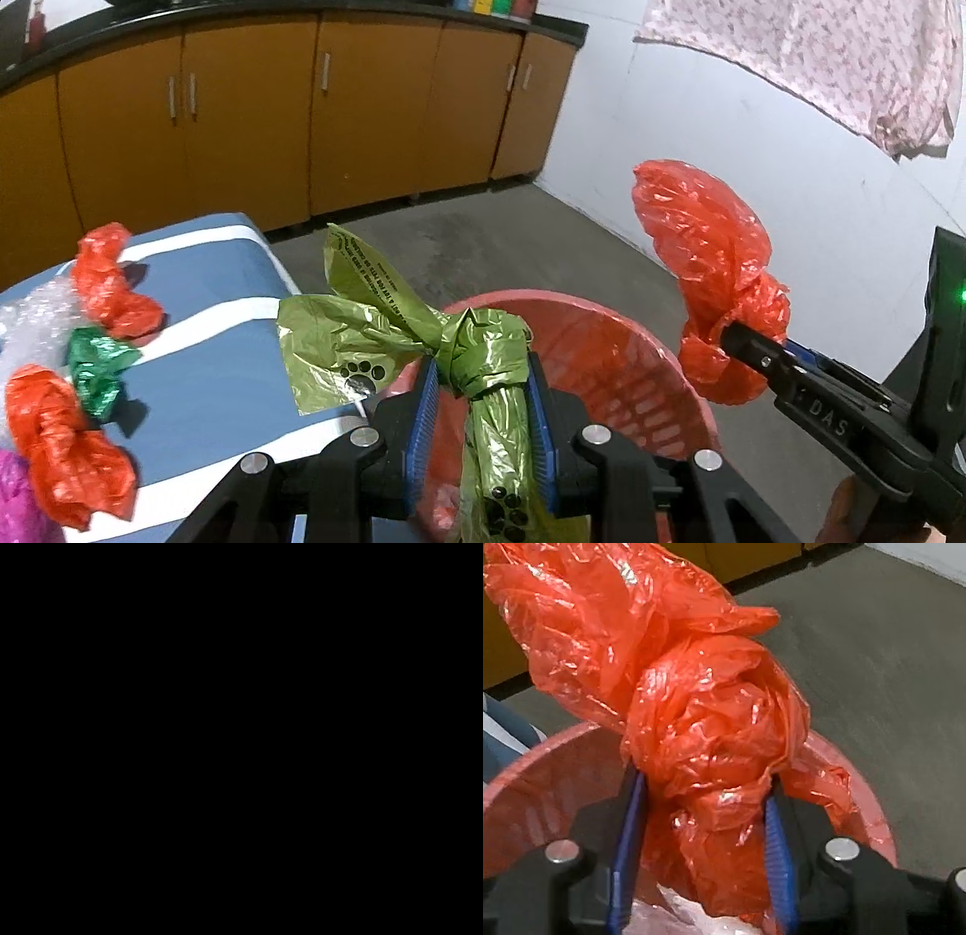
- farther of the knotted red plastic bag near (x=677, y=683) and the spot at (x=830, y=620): The spot at (x=830, y=620).
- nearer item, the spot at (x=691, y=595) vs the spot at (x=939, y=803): The spot at (x=691, y=595).
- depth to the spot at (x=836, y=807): 13.1 centimeters.
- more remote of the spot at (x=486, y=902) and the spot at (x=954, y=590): The spot at (x=954, y=590).
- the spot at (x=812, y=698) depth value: 103.0 centimeters.
